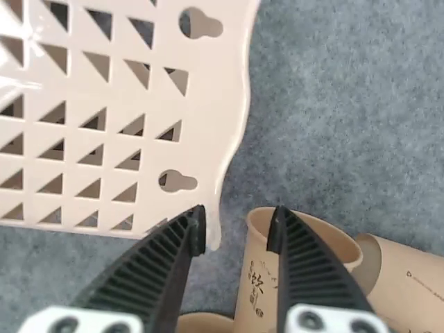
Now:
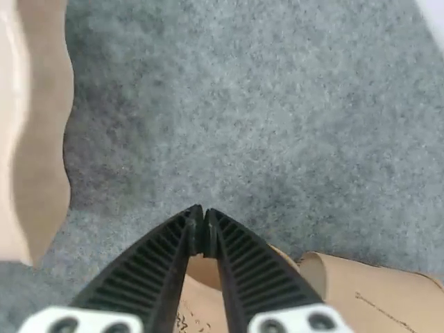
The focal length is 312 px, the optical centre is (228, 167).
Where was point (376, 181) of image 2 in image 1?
[430, 174]
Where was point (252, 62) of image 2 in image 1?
[328, 54]
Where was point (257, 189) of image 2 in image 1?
[319, 173]
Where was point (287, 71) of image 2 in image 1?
[359, 64]
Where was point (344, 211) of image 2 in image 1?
[396, 199]
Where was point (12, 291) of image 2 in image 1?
[107, 242]
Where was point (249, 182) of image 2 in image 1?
[313, 165]
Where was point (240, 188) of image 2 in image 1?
[304, 171]
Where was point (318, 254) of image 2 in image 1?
[373, 236]
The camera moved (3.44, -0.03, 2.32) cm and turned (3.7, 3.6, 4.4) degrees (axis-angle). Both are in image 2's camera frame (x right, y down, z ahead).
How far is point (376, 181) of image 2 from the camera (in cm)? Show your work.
Same point in image 1: (430, 174)
Lens distortion: small
Without the rotation = (430, 174) rotated by (-3.7, -3.6, -4.4) degrees = (404, 179)
Shift in x = 404 - 376 = 28 px
Pixels from centre = 404 - 228 = 176 px
Depth = (focal length · move right - pixels from centre · move ahead) / shift = (312 · 3.44 - 176 · 2.32) / 28 = (1073.28 - 408.32) / 28 = 664.96 / 28 = 23.7 cm
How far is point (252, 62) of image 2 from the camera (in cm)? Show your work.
Same point in image 1: (328, 54)
Lens distortion: small
Without the rotation = (328, 54) rotated by (-3.7, -3.6, -4.4) degrees = (297, 72)
Shift in x = 297 - 252 = 45 px
Pixels from centre = 297 - 228 = 69 px
Depth = (focal length · move right - pixels from centre · move ahead) / shift = (312 · 3.44 - 69 · 2.32) / 45 = (1073.28 - 160.08) / 45 = 913.2 / 45 = 20.3 cm
